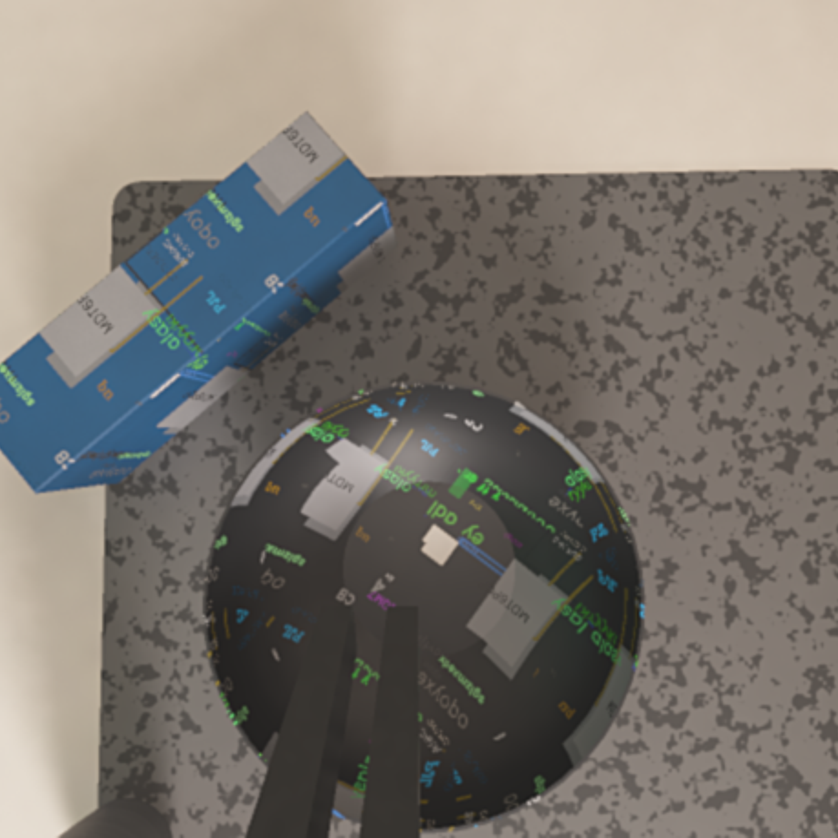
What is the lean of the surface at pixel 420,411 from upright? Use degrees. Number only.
36

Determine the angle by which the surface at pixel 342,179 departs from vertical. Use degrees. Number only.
90

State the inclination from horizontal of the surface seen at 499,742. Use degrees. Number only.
54

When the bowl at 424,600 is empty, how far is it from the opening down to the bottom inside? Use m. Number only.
0.049

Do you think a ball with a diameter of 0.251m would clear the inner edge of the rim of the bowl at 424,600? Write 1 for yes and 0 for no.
0

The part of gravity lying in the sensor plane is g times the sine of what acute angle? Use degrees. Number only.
4

